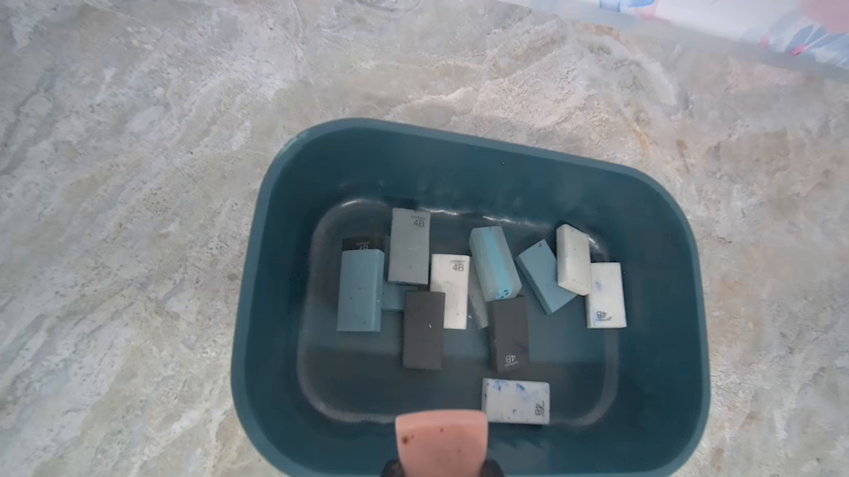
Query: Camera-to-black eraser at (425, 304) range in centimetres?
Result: Around 20.4 cm.
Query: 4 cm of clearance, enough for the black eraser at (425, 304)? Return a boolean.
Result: True
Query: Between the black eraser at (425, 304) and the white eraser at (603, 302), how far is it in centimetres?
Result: Around 13.0 cm.
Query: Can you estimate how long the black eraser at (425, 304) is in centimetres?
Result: Around 4.4 cm.
